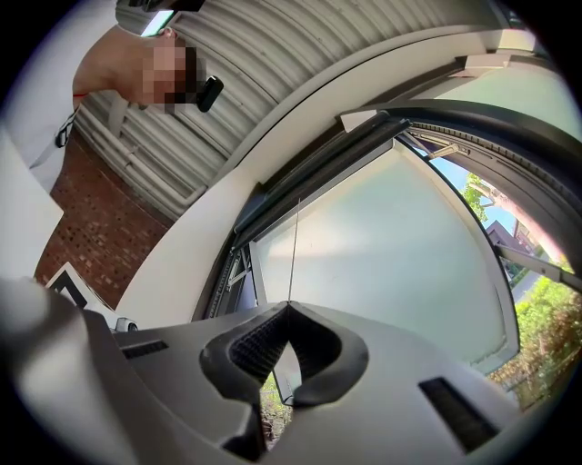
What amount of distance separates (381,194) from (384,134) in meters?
0.221

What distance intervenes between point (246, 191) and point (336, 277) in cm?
98.2

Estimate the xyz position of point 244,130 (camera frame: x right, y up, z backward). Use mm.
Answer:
(-483, 1084, -1197)

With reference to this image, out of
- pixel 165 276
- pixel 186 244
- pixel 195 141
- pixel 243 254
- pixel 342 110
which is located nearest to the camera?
pixel 165 276

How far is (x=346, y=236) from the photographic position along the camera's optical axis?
452 mm

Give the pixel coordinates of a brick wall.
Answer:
(82, 227)

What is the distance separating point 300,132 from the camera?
98.1 centimetres

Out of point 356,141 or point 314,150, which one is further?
point 314,150

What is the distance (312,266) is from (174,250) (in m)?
0.552

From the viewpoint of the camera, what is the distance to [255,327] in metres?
0.069

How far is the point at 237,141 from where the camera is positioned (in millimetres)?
1285

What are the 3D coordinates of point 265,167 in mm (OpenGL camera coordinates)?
(-234, 613, -1187)

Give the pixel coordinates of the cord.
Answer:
(291, 277)

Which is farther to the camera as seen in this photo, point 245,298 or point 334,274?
point 245,298

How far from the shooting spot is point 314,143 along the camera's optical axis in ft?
3.434

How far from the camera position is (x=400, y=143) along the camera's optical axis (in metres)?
0.349

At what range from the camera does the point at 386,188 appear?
0.400 meters

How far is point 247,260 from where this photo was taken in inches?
25.47

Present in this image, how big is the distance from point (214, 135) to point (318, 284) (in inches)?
67.86
